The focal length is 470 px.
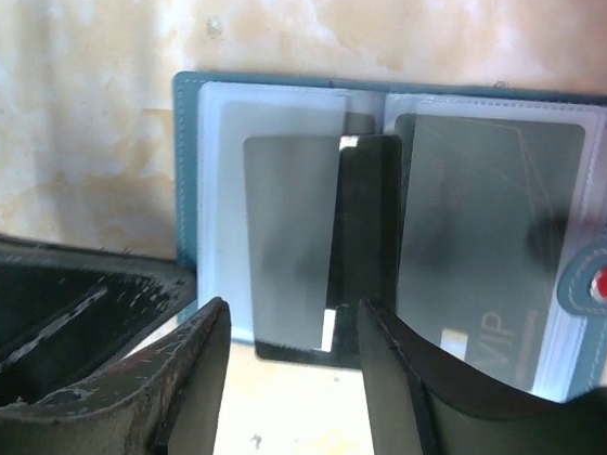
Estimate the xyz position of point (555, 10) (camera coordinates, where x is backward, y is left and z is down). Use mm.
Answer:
(-138, -74, -64)

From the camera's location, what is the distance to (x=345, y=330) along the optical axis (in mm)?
170

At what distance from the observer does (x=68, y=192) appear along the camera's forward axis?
21.6 cm

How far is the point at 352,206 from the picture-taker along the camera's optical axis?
0.158 metres

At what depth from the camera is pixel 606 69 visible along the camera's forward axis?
137 millimetres

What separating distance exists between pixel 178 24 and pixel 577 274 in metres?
0.160

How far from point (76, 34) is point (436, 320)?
0.597 feet

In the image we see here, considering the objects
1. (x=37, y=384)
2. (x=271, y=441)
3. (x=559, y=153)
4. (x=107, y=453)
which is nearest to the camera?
(x=107, y=453)

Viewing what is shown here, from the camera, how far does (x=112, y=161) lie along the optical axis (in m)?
0.204

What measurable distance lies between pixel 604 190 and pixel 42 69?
0.220 meters

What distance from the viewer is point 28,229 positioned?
0.229 metres

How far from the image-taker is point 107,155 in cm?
20.4

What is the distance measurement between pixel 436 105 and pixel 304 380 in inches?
4.76

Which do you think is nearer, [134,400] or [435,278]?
[134,400]

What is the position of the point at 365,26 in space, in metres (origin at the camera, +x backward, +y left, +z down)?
(-0.157, -0.021, -0.067)

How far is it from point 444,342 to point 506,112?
0.077 metres

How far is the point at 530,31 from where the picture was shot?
0.141m

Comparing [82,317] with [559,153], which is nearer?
[559,153]

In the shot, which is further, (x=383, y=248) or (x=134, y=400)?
(x=383, y=248)

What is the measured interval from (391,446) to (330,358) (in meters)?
0.082

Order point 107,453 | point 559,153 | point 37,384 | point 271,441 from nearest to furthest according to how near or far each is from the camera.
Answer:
point 107,453 < point 559,153 < point 37,384 < point 271,441

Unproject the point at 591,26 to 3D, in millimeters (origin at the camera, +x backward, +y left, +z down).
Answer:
(-136, -84, -59)

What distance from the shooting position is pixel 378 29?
0.511ft
